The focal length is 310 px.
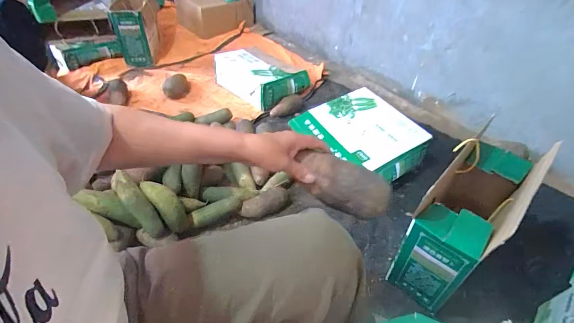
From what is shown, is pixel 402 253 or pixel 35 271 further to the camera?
pixel 402 253

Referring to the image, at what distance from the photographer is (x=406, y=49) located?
4.253ft

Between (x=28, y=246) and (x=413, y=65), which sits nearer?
(x=28, y=246)

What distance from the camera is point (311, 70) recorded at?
5.064 feet

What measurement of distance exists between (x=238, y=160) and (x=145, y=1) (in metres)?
1.30

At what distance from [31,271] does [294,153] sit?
308mm

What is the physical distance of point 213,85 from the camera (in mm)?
1385

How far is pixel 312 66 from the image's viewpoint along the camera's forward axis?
1577 mm

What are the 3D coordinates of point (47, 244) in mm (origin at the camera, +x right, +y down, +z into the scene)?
(-176, 61, 229)

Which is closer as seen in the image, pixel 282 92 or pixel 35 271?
pixel 35 271

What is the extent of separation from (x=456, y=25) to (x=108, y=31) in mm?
1399

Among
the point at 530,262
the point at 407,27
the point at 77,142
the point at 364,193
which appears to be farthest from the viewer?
the point at 407,27

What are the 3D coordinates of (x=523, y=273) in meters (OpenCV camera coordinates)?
(0.685, 0.325, 0.904)

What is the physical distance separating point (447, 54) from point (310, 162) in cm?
99.2

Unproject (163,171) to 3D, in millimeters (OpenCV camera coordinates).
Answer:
(-337, 28, 851)

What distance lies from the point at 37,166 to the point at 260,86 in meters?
1.07

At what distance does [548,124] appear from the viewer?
3.383 feet

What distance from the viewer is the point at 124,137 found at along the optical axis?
0.40m

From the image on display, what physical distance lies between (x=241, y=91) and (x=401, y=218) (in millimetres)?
811

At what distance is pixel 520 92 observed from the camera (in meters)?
1.06

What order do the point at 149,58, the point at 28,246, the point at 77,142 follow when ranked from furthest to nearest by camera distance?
1. the point at 149,58
2. the point at 77,142
3. the point at 28,246

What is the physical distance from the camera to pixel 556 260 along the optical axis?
2.806 feet

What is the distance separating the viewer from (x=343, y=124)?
1.09 metres
